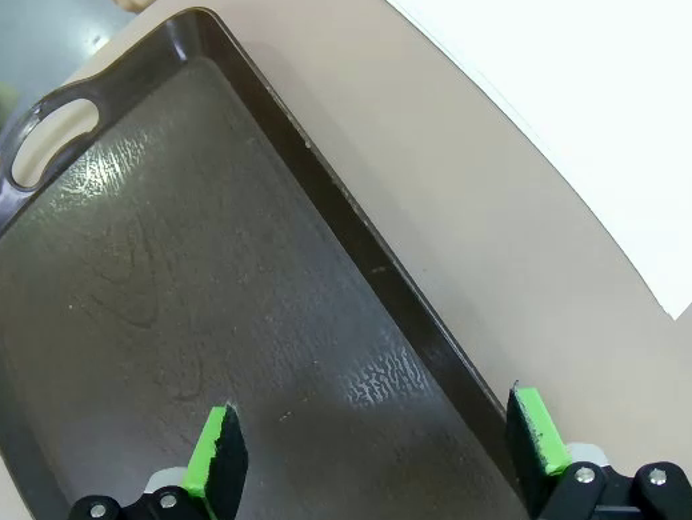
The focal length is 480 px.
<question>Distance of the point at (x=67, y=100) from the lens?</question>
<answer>27.4 centimetres or so.</answer>
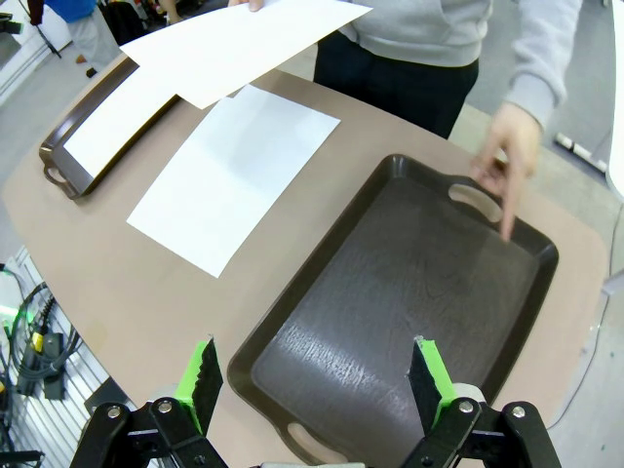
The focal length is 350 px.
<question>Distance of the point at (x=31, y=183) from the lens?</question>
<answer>61.9 centimetres or so.</answer>
